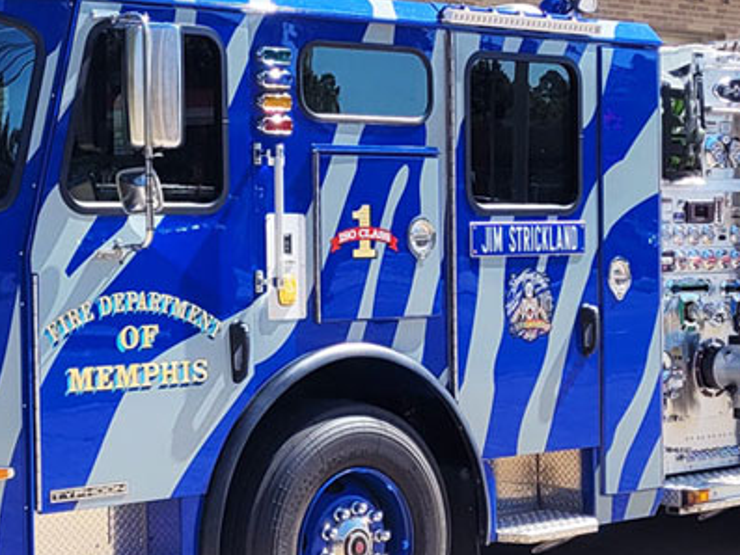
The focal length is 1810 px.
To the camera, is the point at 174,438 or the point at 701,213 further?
the point at 701,213

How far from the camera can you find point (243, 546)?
637 centimetres

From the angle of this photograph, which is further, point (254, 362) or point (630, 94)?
point (630, 94)

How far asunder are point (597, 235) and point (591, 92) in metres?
0.61

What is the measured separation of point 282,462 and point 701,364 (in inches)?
105

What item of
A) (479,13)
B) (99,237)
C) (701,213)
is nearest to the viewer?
(99,237)

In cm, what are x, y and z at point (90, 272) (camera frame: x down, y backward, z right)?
(-2, -600, -93)

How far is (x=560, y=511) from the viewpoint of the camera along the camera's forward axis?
770 centimetres

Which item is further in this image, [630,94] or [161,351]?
[630,94]

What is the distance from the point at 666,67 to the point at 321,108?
7.38 feet

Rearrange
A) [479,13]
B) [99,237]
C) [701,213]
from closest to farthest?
[99,237] < [479,13] < [701,213]

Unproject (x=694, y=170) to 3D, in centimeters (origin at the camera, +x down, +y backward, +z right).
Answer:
(-50, -844, 150)

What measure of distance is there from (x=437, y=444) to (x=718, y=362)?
1.75 meters

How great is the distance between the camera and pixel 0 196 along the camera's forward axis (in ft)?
19.3

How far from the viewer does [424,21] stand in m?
7.05

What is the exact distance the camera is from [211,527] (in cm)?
636

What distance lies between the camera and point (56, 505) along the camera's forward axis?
594 cm

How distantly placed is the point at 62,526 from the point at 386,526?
4.66ft

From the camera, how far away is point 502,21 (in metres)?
7.34

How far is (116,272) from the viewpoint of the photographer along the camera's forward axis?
239 inches

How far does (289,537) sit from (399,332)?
3.15ft

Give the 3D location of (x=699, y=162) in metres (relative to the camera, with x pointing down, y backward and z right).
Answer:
(-0.53, -8.45, 1.53)

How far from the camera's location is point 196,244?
631 centimetres
